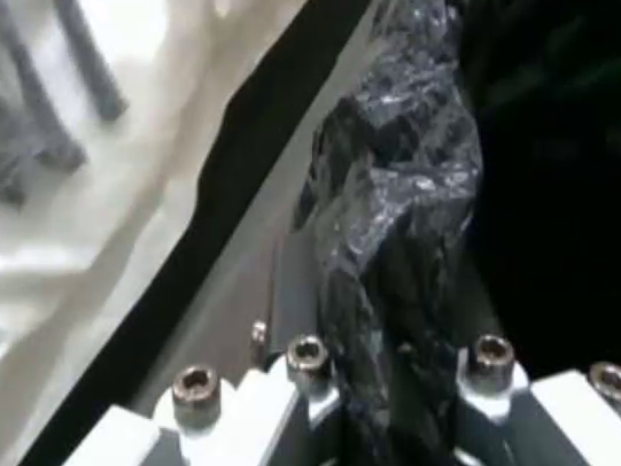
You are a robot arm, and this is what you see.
(1) If you measured straight from the black bag located at (403, 192) to point (17, 51) with a ruler, what would you get?
Solution: approximately 23.2 cm
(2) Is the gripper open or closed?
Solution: Partly open, around something
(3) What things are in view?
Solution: Gripper parts with bolts, crumpled black plastic, pale cloth-like material with grey stripes, a black strip-like edge
(4) Where along the depth axis is the black bag located at (403, 192), counting from the camera?
Solution: approximately 9.7 cm
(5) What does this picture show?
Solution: A close view from a gripper shows crumpled, shiny black plastic between its jaws, with pale fabric-like material to the left and a dark area to the right.
(6) Point (420, 163) is how far from the camera?
Solution: approximately 10.2 cm
